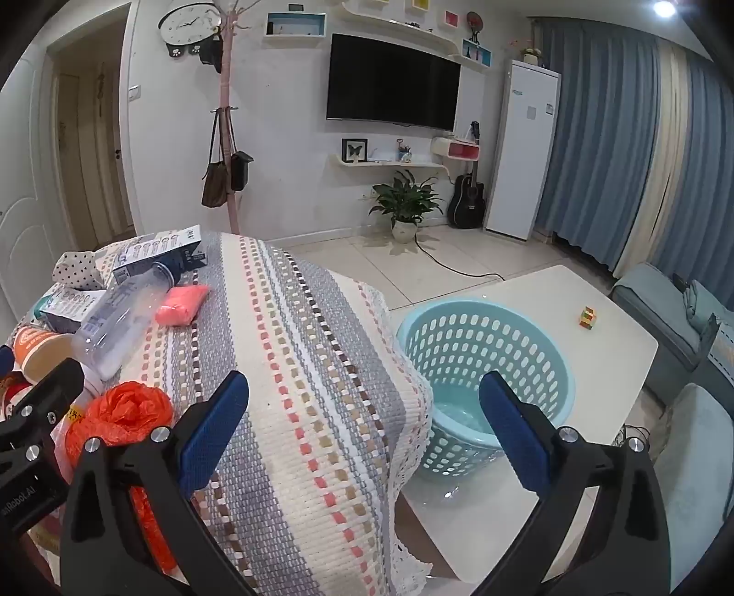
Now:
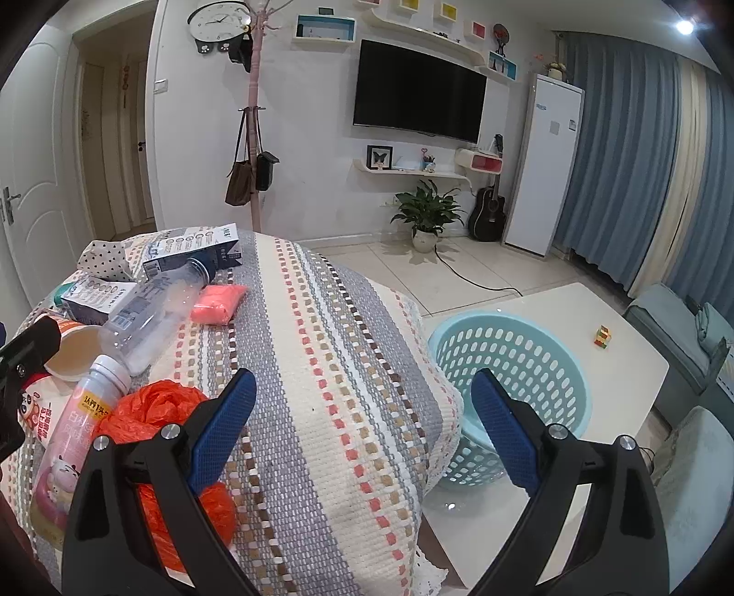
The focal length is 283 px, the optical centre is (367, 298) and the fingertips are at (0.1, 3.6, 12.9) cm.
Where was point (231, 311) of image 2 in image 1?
[193, 311]
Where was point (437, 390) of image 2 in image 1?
[401, 380]
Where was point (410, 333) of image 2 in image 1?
[372, 323]
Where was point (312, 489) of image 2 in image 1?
[268, 484]
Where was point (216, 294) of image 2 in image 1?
[179, 295]
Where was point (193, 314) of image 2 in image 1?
[157, 317]
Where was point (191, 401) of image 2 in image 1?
[150, 400]
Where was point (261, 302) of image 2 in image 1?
[223, 300]
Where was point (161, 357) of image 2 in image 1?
[130, 361]
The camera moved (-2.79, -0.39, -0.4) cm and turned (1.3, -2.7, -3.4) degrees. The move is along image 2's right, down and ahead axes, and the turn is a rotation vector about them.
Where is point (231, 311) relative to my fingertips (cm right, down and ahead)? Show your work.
In image 1: (193, 311)
Lens distortion: too large to triangulate
Depth by eye ~ 24.4 cm
Right of the camera ~ -12.8 cm
Down from the camera ~ 1.3 cm
Offset = (right, down, depth) - fingertips = (-12.8, 1.3, 24.4) - (0.1, 3.6, 12.9) = (-12.9, -2.3, 11.5) cm
Between the fingers? no
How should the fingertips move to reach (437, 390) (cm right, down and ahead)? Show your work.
In image 1: (401, 380)
Lens distortion: too large to triangulate
Depth by eye ~ 23.9 cm
Right of the camera ~ 6.3 cm
Down from the camera ~ 8.4 cm
Offset = (right, down, depth) - fingertips = (6.3, 8.4, 23.9) - (0.1, 3.6, 12.9) = (6.2, 4.8, 11.0) cm
Between the fingers? no
